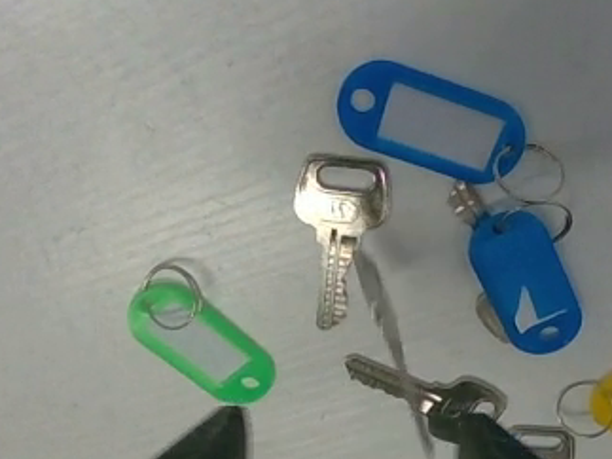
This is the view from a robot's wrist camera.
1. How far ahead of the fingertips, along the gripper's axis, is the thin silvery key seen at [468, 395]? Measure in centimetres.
5.4 cm
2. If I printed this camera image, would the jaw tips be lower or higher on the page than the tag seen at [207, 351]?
lower
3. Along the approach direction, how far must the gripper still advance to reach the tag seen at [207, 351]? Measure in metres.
0.058 m
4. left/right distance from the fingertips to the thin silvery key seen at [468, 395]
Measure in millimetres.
right by 35 mm
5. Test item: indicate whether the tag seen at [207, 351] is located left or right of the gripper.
left
